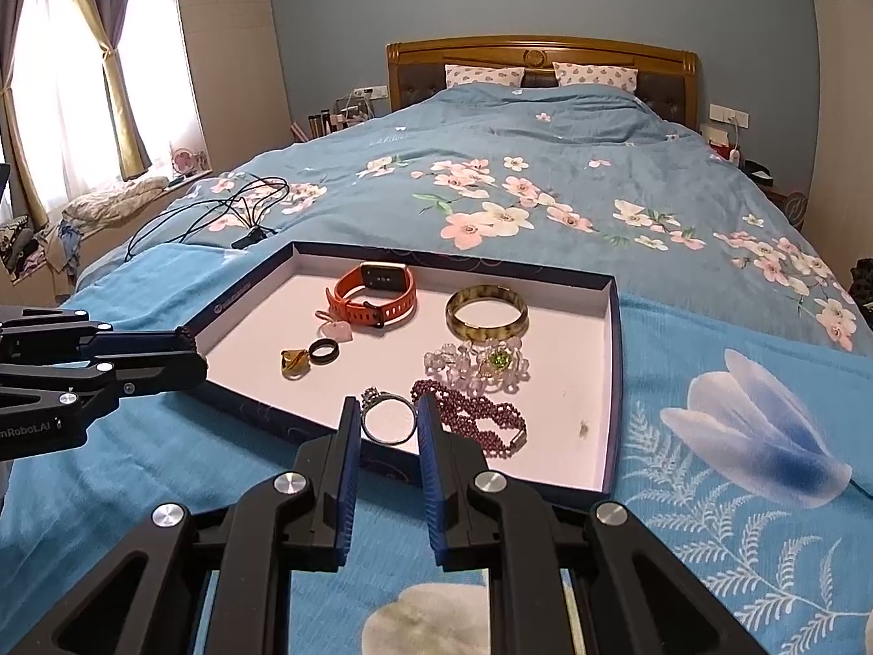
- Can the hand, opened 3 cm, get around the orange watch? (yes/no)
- no
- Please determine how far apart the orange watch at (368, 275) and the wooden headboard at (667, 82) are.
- around 207.4 cm
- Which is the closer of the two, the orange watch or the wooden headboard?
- the orange watch
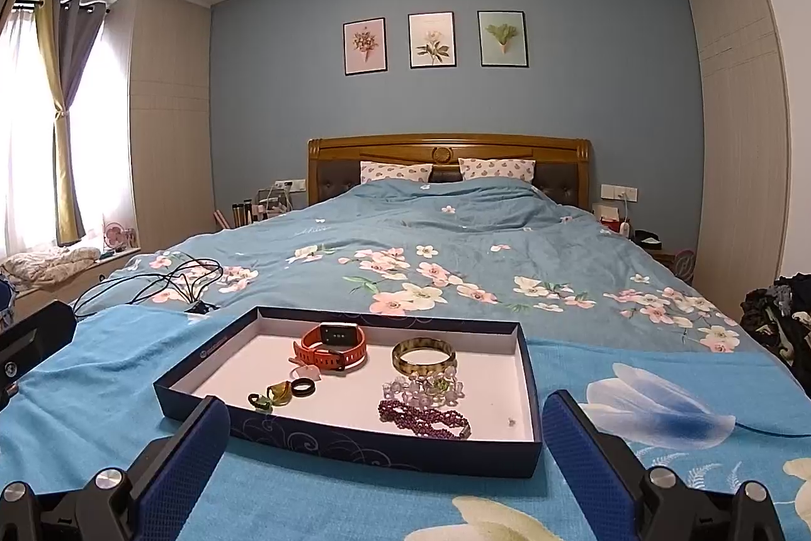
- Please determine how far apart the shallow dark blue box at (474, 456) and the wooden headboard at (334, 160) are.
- around 242.4 cm
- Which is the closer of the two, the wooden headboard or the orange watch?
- the orange watch
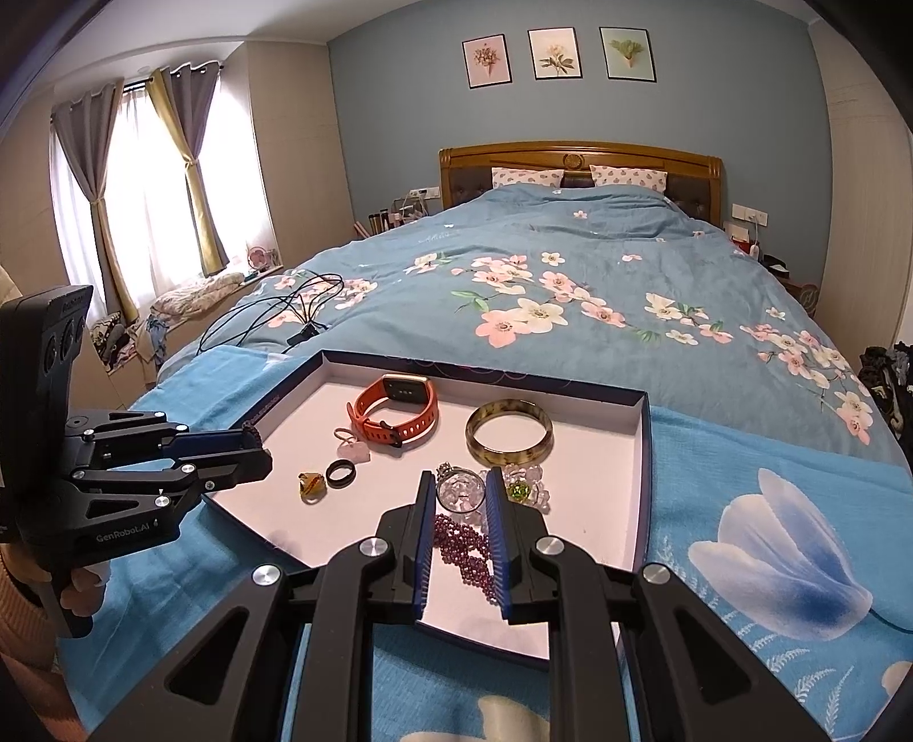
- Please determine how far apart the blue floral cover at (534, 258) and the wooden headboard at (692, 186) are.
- around 149.4 cm
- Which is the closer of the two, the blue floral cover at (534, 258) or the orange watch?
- the orange watch
